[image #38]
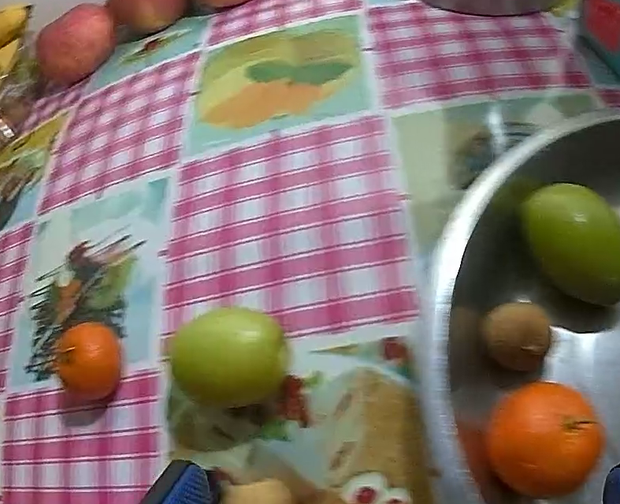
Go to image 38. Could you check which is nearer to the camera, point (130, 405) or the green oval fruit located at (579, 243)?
the green oval fruit located at (579, 243)
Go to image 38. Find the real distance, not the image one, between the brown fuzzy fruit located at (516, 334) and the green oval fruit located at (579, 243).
4.2 cm
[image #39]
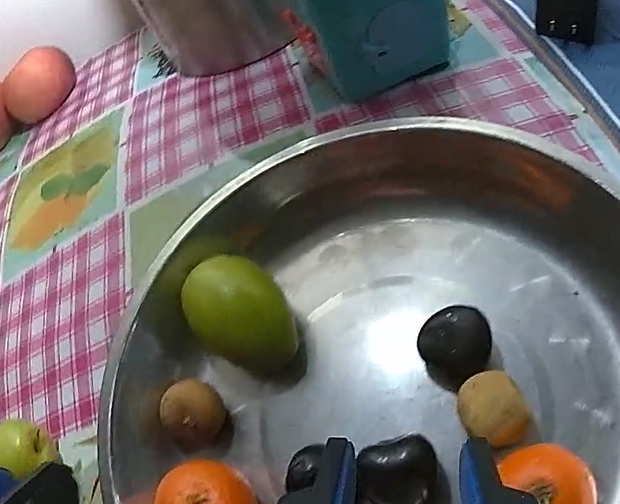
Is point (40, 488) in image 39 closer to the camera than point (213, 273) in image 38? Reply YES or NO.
YES
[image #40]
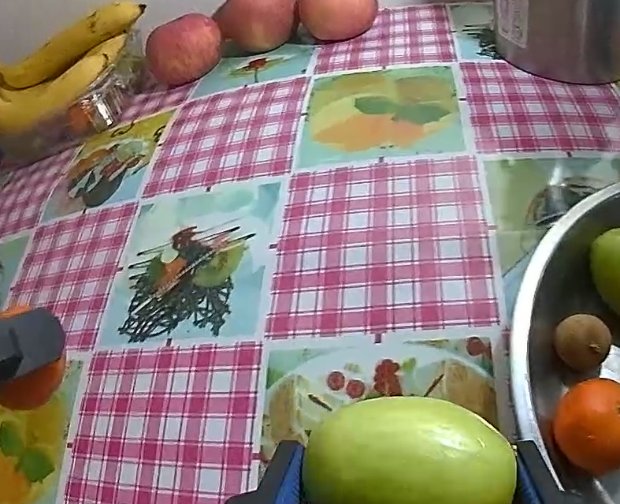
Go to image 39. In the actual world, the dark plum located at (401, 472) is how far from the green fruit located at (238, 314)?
8.3 cm
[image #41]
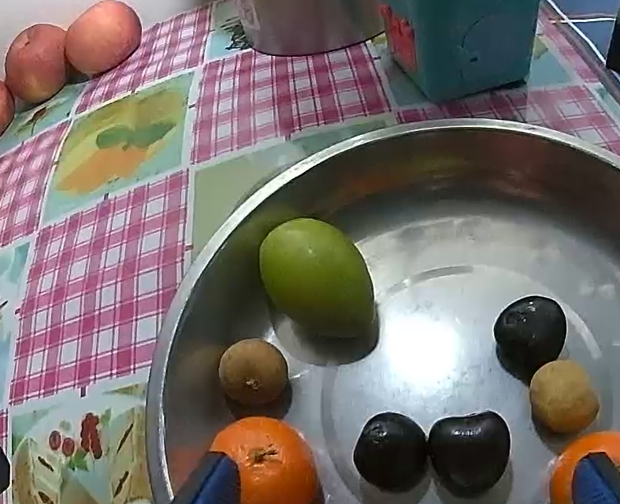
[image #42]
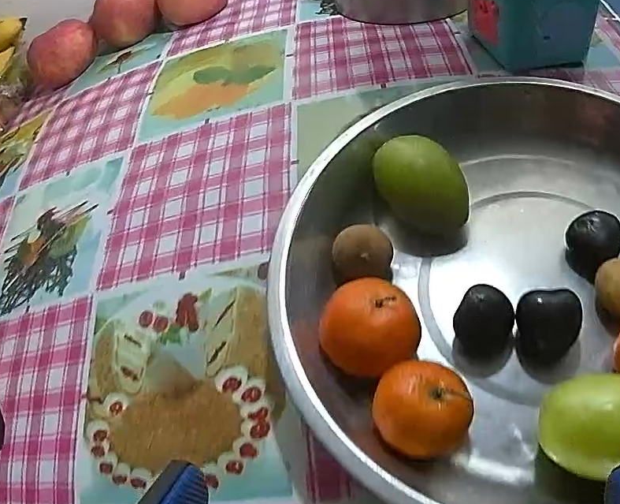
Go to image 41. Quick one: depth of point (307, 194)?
21.5 cm
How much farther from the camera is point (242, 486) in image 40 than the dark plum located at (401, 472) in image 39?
7.1 cm
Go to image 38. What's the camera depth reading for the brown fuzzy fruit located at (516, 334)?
15.7 cm
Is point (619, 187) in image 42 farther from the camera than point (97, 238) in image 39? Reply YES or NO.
NO
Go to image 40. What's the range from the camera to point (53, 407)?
27.3 cm
